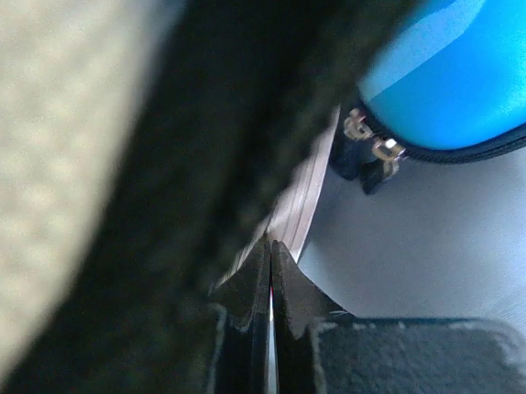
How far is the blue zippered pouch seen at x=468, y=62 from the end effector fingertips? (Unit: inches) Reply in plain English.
Around 3.7 inches, I'd say.
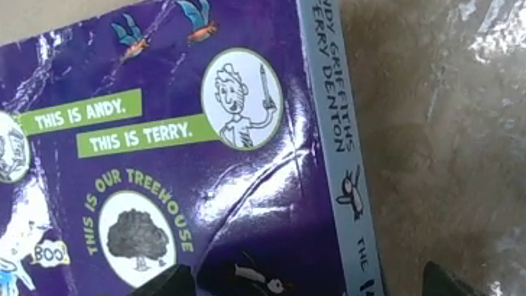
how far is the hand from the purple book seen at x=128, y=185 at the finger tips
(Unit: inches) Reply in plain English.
roughly 2.2 inches
